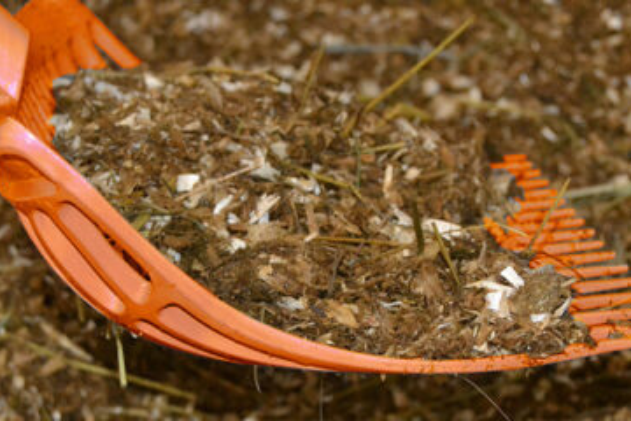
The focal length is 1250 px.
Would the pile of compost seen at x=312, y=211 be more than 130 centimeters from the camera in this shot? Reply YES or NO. NO.
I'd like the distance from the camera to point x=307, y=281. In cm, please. 68.4
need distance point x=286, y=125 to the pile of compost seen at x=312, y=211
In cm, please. 6.5
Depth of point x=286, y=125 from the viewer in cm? 75.1
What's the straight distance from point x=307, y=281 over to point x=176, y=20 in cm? 33.9
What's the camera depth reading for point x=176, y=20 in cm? 95.2
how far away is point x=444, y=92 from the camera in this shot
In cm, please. 93.8
